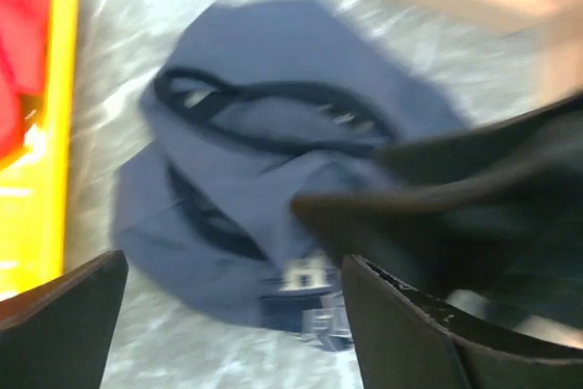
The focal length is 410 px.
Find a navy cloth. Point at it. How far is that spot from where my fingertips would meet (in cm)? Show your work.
Where the fingertips would meet: pixel (233, 261), depth: about 14.9 cm
Navy cloth: pixel (270, 104), depth: about 31.7 cm
Forward = object depth - fingertip depth = 31.7 - 14.9 = 16.8 cm
Right of the fingertips: about 2.2 cm
Down from the fingertips: about -10.3 cm
Total distance = sqrt(forward^2 + right^2 + down^2) = sqrt(16.8^2 + 2.2^2 + (-10.3)^2) = 19.8 cm
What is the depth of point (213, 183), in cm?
28.2
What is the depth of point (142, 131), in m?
0.308
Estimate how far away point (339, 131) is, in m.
0.316
